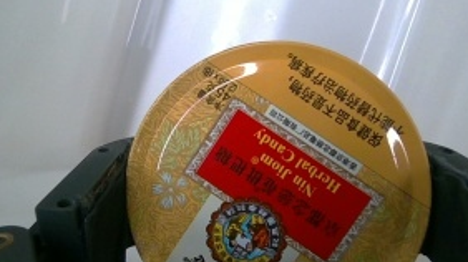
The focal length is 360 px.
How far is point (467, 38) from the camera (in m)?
0.191
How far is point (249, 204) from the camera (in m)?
0.077
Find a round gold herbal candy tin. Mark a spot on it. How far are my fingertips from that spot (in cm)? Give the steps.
Where the fingertips would meet: pixel (263, 179), depth ≈ 11.4 cm
Round gold herbal candy tin: pixel (279, 173), depth ≈ 7.6 cm
Ahead = object depth − fingertip depth = 7.6 − 11.4 = -3.8 cm
Right of the fingertips ≈ 0.0 cm
Down from the fingertips ≈ -0.4 cm
Distance = √(ahead² + right² + down²) = √((-3.8)² + 0.0² + (-0.4)²) = 3.8 cm
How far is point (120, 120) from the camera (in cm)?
21.4
